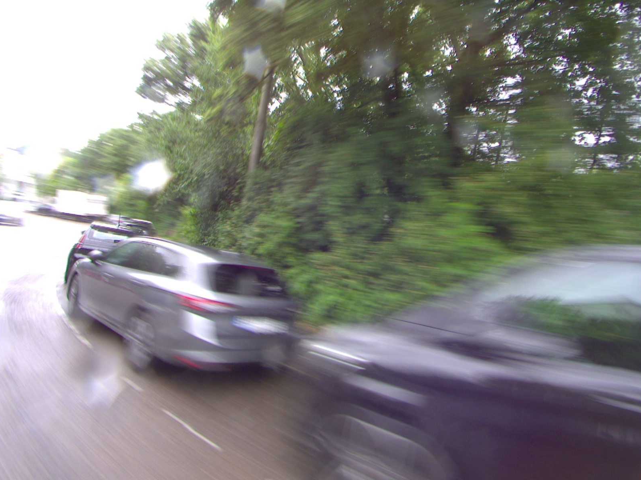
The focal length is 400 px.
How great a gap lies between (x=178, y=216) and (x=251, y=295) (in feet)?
129

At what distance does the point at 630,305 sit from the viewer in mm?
3076

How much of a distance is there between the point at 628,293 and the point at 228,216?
10.7m

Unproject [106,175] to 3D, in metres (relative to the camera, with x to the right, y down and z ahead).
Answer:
(-30.07, -8.68, 56.88)

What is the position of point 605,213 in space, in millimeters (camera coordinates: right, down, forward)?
(4641, -422, 6294)

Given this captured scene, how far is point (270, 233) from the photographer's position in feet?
32.5

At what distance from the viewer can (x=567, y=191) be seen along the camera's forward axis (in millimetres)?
6354

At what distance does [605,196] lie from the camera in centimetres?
660

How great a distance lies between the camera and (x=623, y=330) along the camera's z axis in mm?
3162

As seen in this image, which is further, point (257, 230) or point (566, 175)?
point (257, 230)

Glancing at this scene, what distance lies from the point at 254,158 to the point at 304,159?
3.83 m

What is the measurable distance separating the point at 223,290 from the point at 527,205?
4968 mm

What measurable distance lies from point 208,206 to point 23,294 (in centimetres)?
734

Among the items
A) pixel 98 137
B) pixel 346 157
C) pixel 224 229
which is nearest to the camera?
pixel 346 157

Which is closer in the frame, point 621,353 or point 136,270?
point 621,353

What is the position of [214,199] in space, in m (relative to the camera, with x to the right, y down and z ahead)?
(-3.57, -1.33, 13.56)

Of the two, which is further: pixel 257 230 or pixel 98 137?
pixel 98 137

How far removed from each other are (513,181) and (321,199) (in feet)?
12.7

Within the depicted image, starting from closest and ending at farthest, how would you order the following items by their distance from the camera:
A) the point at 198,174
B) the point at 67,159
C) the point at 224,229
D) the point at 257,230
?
1. the point at 257,230
2. the point at 224,229
3. the point at 198,174
4. the point at 67,159

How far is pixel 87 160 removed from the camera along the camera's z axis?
70.7m

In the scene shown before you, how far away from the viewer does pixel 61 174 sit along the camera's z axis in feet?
267

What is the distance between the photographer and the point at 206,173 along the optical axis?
11.1 m

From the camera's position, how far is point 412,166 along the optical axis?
27.0 ft
